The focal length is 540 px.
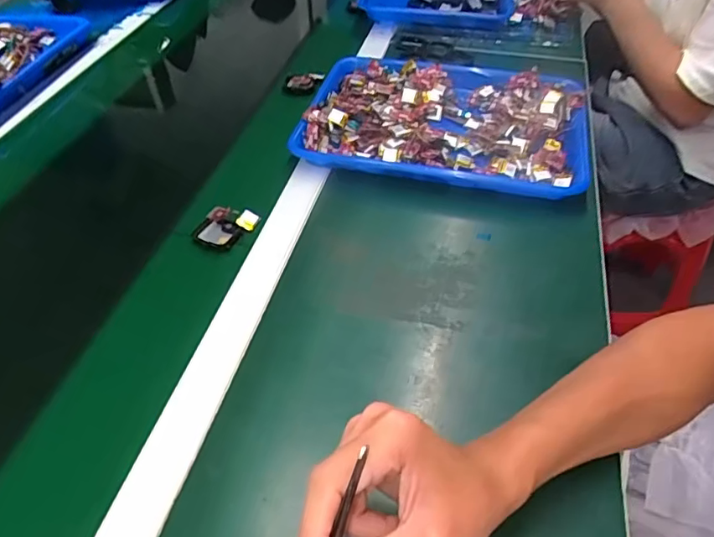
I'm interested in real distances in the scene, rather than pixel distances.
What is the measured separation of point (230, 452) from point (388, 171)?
34.2cm

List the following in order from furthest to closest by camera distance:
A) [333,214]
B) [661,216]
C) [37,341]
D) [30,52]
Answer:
[37,341] → [661,216] → [30,52] → [333,214]

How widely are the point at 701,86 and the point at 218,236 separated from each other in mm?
706

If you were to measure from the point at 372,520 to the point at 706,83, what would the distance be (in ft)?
2.590

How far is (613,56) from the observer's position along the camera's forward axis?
1.003 m

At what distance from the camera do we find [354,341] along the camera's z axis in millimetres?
455

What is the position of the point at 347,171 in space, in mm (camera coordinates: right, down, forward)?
(-11, -111, 625)

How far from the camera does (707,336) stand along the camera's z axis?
1.296 feet

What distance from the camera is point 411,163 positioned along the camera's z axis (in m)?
0.589

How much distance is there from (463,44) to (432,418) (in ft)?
2.074

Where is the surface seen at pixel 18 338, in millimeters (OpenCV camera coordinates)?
(-756, 156, 1216)

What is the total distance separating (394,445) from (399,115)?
45.8cm

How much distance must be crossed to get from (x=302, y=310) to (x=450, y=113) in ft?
1.225

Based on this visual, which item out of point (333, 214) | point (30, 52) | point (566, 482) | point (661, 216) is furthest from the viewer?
point (661, 216)

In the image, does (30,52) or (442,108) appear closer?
(442,108)

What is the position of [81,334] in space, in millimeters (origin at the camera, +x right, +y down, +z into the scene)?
(-657, 157, 1298)

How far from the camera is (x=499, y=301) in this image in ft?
1.620

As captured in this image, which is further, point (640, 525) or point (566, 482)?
point (640, 525)

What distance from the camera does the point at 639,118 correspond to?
0.920 m

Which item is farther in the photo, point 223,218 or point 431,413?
point 223,218

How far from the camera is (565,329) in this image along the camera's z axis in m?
0.471

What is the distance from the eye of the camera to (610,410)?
0.355 metres

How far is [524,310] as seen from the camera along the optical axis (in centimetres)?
48.7
